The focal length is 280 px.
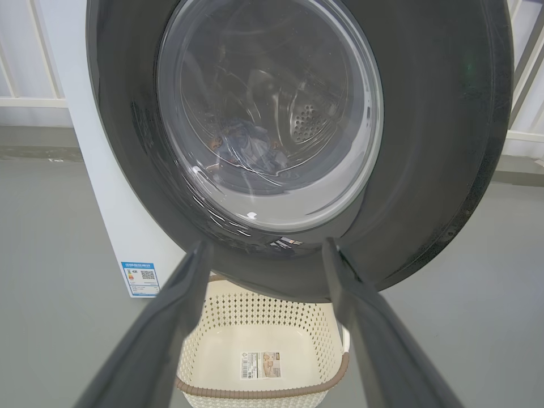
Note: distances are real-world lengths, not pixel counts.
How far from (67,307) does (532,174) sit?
179.9cm

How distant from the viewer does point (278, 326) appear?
0.587 meters

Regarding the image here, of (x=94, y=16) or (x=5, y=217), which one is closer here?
(x=94, y=16)

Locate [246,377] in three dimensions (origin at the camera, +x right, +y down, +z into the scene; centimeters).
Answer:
(-4.6, 31.5, 50.6)

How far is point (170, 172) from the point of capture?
0.416 meters

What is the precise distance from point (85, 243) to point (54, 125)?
730 millimetres

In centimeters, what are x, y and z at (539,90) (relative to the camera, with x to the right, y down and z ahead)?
(120.0, -51.1, 117.2)

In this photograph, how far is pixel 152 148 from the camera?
0.392m

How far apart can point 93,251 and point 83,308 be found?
0.191 m

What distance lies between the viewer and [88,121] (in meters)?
0.390

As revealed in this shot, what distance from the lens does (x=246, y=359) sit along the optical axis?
21.06 inches

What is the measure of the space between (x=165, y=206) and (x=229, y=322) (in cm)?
29.6

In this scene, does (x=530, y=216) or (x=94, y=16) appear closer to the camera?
(x=94, y=16)

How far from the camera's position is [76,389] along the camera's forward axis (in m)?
0.473

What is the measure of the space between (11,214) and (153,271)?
666 millimetres

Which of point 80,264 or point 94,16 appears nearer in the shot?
point 94,16

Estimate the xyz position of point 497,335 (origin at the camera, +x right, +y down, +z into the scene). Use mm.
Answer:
(492, 288, 590)

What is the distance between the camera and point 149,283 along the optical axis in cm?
58.8

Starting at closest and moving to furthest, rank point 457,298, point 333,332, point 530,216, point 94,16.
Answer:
point 94,16 → point 333,332 → point 457,298 → point 530,216

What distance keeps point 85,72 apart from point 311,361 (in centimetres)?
59.3

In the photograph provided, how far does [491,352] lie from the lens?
555mm

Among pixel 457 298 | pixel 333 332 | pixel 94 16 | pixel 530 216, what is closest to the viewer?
pixel 94 16

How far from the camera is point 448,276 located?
73.3 centimetres
